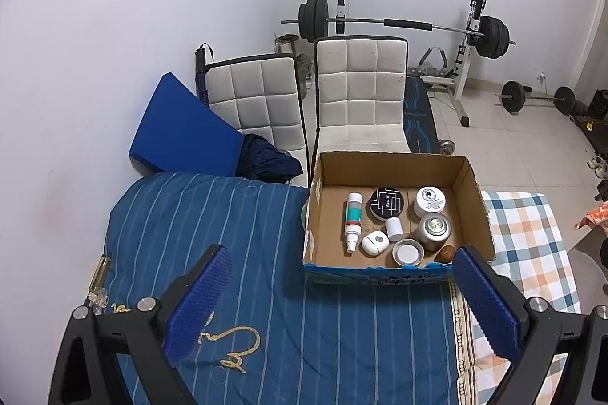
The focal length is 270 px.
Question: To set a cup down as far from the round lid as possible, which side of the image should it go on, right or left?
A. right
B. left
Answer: B.

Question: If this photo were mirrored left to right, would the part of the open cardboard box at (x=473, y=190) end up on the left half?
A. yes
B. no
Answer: A.

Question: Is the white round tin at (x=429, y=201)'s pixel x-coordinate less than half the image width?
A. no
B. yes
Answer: A.

